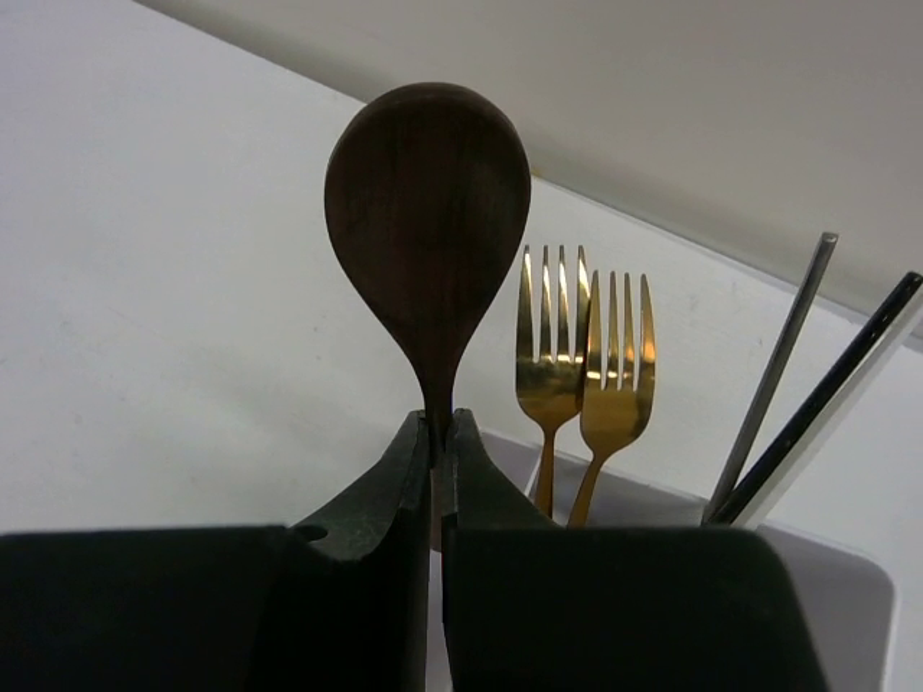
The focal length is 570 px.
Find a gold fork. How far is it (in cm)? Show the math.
Position in the image: (616, 407)
Endpoints: (583, 399), (650, 405)
Apparent span = √((650 − 583)² + (405 − 399)²) = 67 px
True span ≈ 2.2 cm
Depth = focal length × true span ÷ apparent span = 570 × 2.2 ÷ 67 = 18.7 cm
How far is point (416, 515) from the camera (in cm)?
8.3
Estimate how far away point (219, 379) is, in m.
0.292
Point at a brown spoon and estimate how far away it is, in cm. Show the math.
Position in the image: (427, 191)
Endpoints: (329, 230), (495, 293)
Apparent span = √((495 − 329)² + (293 − 230)²) = 178 px
True span ≈ 3.2 cm
Depth = focal length × true span ÷ apparent span = 570 × 3.2 ÷ 178 = 10.2 cm
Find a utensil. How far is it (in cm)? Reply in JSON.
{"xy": [825, 248], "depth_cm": 13.3}
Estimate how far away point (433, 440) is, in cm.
12.2
